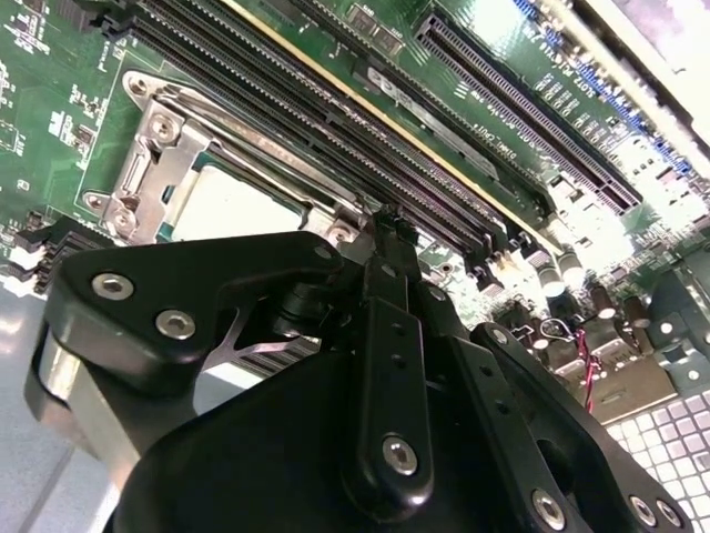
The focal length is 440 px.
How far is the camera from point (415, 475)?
0.06 m

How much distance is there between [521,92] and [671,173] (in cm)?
6.3

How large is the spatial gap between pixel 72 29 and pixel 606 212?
0.593 ft

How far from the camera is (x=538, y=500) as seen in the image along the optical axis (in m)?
0.06

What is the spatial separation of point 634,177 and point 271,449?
14.2 cm

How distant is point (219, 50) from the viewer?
0.12 metres

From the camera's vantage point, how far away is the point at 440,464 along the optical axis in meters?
0.07

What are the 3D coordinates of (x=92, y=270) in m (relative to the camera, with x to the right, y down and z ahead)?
(-0.044, 0.001, 0.073)

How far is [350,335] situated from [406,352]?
15 mm

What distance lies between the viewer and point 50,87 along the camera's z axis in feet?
0.46

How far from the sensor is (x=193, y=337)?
2.79 inches

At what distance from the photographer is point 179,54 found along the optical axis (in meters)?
0.13

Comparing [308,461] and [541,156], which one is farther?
[541,156]

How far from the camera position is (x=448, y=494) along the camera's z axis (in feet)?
0.22

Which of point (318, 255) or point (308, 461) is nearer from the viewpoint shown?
point (308, 461)

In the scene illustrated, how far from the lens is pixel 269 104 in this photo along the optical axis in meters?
0.13

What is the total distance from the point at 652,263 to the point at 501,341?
9.4cm

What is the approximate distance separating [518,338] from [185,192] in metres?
0.14

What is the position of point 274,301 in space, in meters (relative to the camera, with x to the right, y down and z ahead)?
(-0.018, 0.009, 0.103)

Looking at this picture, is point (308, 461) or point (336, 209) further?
point (336, 209)

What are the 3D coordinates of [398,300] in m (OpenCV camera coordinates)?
(0.011, 0.009, 0.108)

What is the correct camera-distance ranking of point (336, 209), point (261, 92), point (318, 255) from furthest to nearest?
1. point (336, 209)
2. point (261, 92)
3. point (318, 255)

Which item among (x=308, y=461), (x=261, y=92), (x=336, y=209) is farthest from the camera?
(x=336, y=209)
